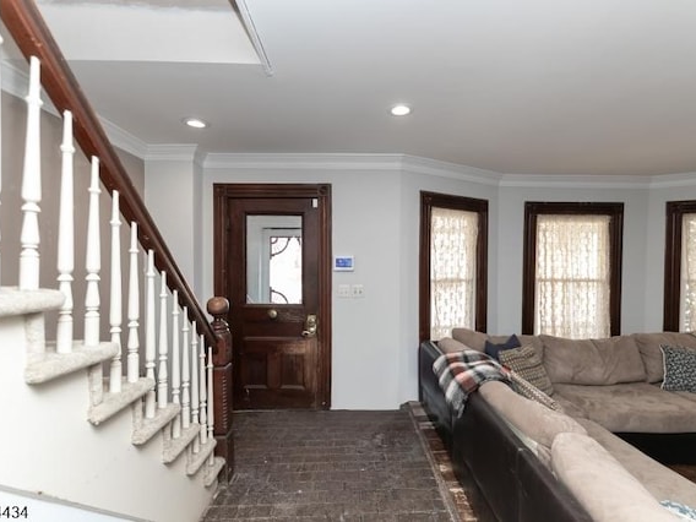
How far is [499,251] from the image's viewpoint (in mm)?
4006

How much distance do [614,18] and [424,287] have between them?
242 centimetres

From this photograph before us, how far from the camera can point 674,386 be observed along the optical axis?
296 centimetres

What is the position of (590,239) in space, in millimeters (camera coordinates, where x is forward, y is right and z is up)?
(4051, 2701, 238)

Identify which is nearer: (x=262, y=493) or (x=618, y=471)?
(x=618, y=471)

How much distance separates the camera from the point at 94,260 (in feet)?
3.79

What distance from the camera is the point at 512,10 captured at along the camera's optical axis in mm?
1402

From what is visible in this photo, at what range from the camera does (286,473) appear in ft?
7.75

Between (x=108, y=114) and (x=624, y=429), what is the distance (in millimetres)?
4132

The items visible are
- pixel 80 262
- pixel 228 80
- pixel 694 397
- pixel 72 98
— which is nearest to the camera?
pixel 72 98

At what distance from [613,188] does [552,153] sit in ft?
4.59

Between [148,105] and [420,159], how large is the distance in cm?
220

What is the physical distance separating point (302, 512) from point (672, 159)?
4154mm

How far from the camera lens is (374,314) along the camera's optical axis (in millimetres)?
3363

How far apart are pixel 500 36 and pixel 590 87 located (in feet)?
2.59

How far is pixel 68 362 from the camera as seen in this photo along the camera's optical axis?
995 mm

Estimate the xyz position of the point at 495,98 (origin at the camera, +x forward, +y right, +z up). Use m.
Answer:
(2.15, 0.87, 0.96)

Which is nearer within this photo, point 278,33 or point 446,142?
point 278,33

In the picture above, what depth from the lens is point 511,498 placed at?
1.46 m

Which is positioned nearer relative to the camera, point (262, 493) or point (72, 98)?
point (72, 98)

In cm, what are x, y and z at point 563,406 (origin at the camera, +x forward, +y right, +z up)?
(266, 157, -106)

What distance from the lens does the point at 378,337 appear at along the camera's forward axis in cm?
336

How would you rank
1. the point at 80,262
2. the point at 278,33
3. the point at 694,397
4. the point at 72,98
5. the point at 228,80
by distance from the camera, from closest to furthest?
the point at 72,98
the point at 278,33
the point at 228,80
the point at 80,262
the point at 694,397
